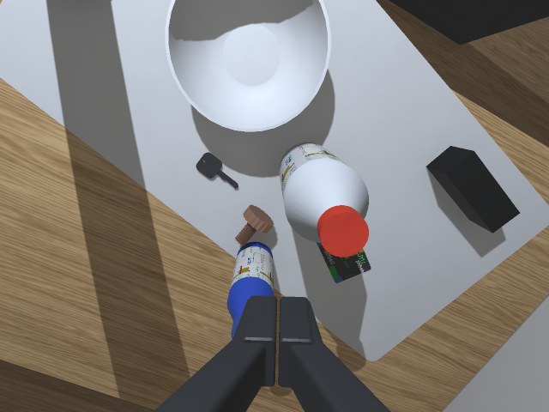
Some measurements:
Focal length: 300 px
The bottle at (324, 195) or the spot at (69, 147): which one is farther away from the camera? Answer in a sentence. The spot at (69, 147) lies farther out.
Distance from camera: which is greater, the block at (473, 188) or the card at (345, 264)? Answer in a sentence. The more distant is the card.
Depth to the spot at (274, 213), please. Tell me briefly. 0.386 metres or so.
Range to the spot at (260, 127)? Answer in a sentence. The depth is 0.302 metres.
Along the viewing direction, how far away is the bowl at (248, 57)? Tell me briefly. Roughly 0.324 metres.
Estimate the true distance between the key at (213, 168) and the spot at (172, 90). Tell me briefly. Around 0.098 metres, point to point.
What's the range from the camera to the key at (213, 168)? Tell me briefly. Somewhere near 0.362 metres.
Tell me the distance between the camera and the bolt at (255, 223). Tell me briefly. 0.349 metres from the camera.
